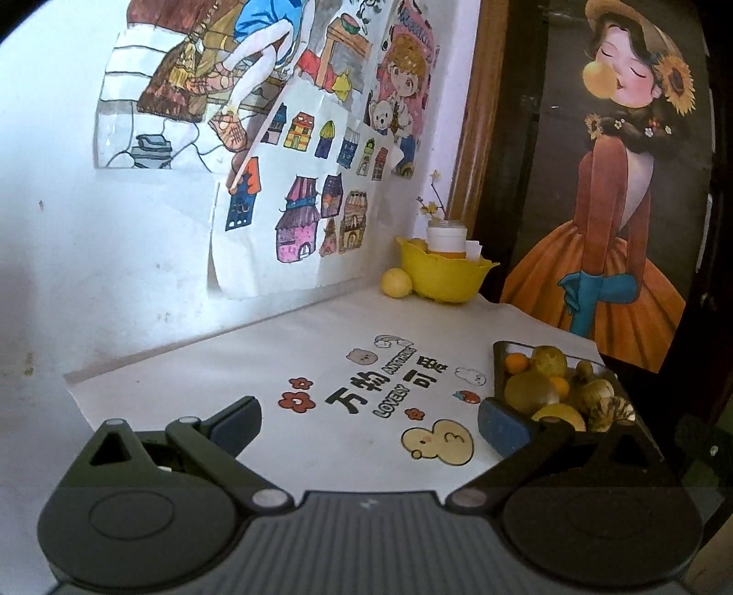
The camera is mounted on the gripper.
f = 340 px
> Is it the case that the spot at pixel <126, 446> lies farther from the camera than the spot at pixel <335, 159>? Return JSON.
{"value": false}
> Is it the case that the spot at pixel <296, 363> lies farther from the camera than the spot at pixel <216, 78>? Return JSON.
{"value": true}
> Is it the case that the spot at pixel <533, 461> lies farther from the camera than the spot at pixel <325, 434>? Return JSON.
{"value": false}
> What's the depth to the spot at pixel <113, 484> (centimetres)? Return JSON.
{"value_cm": 5.1}
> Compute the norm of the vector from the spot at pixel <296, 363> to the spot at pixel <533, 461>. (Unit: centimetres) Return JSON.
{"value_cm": 29.5}
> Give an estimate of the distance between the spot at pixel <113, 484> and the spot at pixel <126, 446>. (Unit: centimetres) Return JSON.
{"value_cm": 1.8}
